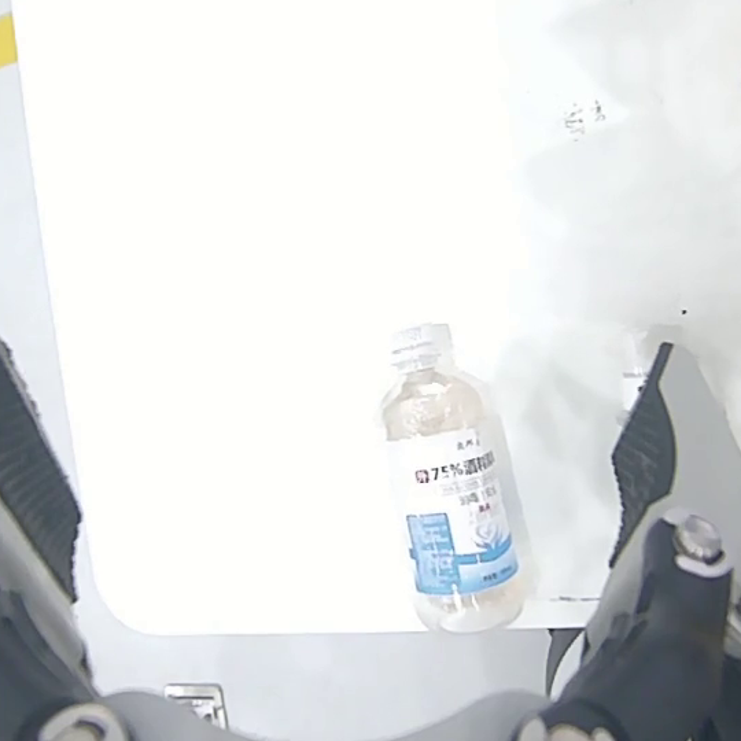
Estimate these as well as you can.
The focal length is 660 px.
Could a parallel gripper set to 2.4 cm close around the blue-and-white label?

no

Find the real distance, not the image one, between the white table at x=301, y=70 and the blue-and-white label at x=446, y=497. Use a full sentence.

The straight-line distance between the white table and the blue-and-white label is 30.0 cm.

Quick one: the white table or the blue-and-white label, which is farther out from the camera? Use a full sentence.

Comparing the white table and the blue-and-white label, the more distant object is the white table.

